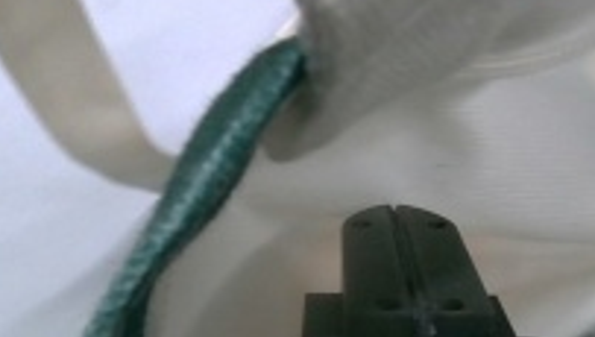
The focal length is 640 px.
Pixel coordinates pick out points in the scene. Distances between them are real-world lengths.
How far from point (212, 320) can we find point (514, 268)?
0.092m

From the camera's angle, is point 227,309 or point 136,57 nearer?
point 227,309

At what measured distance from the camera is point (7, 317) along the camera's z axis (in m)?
0.203

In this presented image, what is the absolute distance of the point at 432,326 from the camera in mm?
78

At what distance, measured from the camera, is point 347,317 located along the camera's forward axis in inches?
3.19

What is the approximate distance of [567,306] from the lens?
0.596ft

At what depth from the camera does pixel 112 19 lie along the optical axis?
296 mm

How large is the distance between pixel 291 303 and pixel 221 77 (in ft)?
0.384

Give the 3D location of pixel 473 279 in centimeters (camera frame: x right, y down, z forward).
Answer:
(2.5, 1.6, 8.7)

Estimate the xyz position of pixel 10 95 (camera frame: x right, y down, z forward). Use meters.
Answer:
(-0.115, -0.029, 0.265)

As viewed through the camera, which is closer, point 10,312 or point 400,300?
point 400,300

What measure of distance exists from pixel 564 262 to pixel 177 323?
4.60 inches

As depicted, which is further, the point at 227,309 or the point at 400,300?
the point at 227,309

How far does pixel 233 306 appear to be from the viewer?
0.194 m

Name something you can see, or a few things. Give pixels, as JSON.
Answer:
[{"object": "white cloth", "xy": [529, 177]}]

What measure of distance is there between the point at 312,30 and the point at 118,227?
0.549 feet

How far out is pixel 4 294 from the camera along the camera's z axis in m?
0.208

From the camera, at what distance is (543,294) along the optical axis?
0.183 meters
